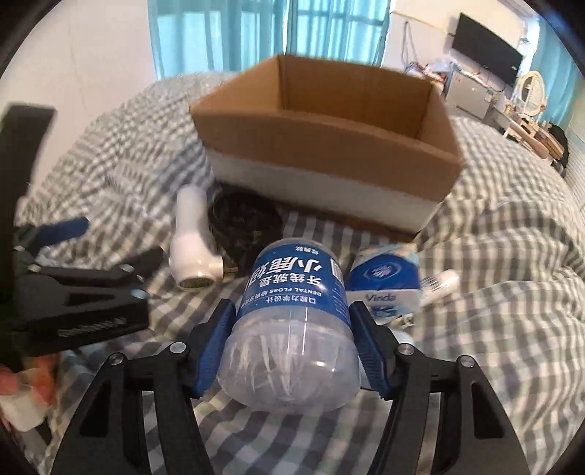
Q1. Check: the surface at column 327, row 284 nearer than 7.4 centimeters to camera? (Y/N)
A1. N

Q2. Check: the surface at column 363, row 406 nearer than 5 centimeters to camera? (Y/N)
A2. N

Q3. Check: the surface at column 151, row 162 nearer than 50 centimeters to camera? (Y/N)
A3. Y

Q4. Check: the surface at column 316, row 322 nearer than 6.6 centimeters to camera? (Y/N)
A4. N

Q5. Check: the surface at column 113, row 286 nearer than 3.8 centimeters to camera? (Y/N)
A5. N

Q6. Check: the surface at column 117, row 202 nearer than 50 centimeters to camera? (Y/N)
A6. Y

